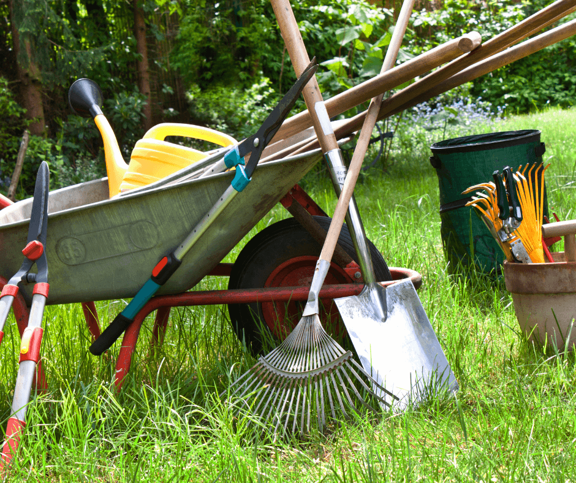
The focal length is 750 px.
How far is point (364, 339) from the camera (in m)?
1.893
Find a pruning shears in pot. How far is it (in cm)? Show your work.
Location: (509, 212)
Edges: (503, 170), (520, 262)
Apparent size = sqrt((520 - 503)^2 + (262 - 170)^2) = 94 px
Physical size ≈ 24.6 cm
Distance from the camera = focal length * physical size / apparent size = 750 * 24.6 / 94 = 196.3 cm
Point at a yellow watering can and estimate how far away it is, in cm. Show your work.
Location: (145, 149)
Edges: (68, 101), (195, 161)
Apparent size = sqrt((195 - 68)^2 + (161 - 101)^2) = 140 px
Physical size ≈ 42.0 cm
Distance from the camera = focal length * physical size / apparent size = 750 * 42.0 / 140 = 225.0 cm
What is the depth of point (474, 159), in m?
2.520
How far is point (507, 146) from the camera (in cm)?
247.5
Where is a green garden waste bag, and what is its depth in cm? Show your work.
Location: (468, 173)
Edges: (452, 273), (494, 133)
Apparent size = sqrt((494 - 452)^2 + (273 - 133)^2) = 146 px
Physical size ≈ 50.2 cm
Distance from the camera = focal length * physical size / apparent size = 750 * 50.2 / 146 = 257.9 cm
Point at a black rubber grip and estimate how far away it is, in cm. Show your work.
Location: (110, 334)
Edges: (92, 353), (127, 317)
Apparent size = sqrt((127 - 92)^2 + (353 - 317)^2) = 50 px
Physical size ≈ 13.1 cm
Distance from the camera = focal length * physical size / apparent size = 750 * 13.1 / 50 = 196.5 cm
